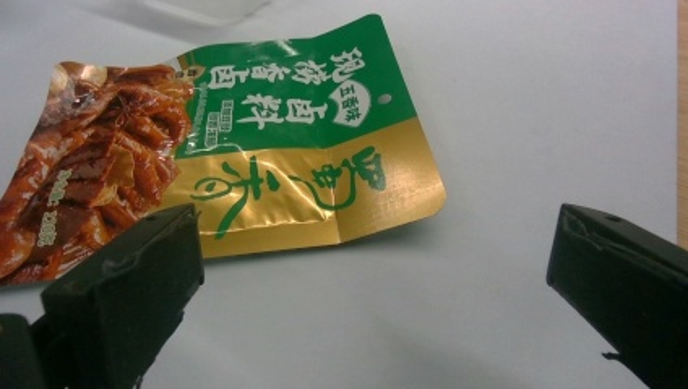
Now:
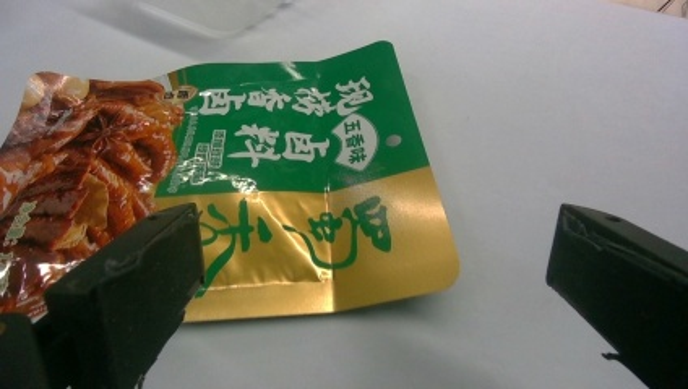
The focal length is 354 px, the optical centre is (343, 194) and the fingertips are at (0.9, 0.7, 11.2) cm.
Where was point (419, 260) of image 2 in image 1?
[410, 194]
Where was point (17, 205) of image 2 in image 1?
[55, 173]
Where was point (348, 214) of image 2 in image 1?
[346, 164]
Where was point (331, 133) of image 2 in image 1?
[329, 98]
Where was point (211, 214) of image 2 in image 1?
[225, 171]
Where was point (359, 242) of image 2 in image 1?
[357, 185]
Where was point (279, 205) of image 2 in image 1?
[285, 159]
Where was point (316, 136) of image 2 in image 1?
[315, 101]
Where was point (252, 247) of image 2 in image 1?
[263, 195]
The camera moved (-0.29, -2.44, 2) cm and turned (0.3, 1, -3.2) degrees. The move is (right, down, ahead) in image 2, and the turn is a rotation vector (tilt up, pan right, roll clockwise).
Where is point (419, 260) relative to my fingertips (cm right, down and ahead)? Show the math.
Same point in image 1: (410, 194)
Lens distortion: small
Without the rotation = (410, 194) rotated by (-0.3, -1, 3.2) degrees = (403, 199)
Parallax in y = 199 − 260 = -61 px
Pixels from centre = 199 − 194 = 5 px
Depth = (focal length × move down − pixels from centre × move ahead) / parallax = (354 × (-2.44) − 5 × 2) / (-61) = (-863.76 − 10) / (-61) = -873.76 / (-61) = 14.3 cm
Right of the camera = (x − centre x) × depth / focal length = (419 − 343) × 14.3 / 354 = 3.1 cm
Down from the camera = (y − centre y) × depth / focal length = (260 − 194) × 14.3 / 354 = 2.7 cm
From the fingertips = (right, down, depth) − fingertips = (3.1, 2.7, 14.3) − (0.9, 0.7, 11.2) = (2.2, 2.0, 3.1) cm
Would the fingertips close on that exact spot? no
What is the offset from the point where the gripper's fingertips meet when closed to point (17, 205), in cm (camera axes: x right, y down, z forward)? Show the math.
Same point in image 1: (55, 173)
Lens distortion: small
Without the rotation = (55, 173) rotated by (-0.3, -1, 3.2) degrees = (46, 158)
Parallax in y = 158 − 205 = -47 px
Pixels from centre = 158 − 194 = -36 px
Depth = (focal length × move down − pixels from centre × move ahead) / parallax = (354 × (-2.44) − (-36) × 2) / (-47) = (-863.76 − (-72)) / (-47) = -791.76 / (-47) = 16.8 cm
Right of the camera = (x − centre x) × depth / focal length = (17 − 343) × 16.8 / 354 = -15.5 cm
Down from the camera = (y − centre y) × depth / focal length = (205 − 194) × 16.8 / 354 = 0.5 cm
From the fingertips = (right, down, depth) − fingertips = (-15.5, 0.5, 16.8) − (0.9, 0.7, 11.2) = (-16.4, -0.2, 5.6) cm
Would the fingertips close on that exact spot? no
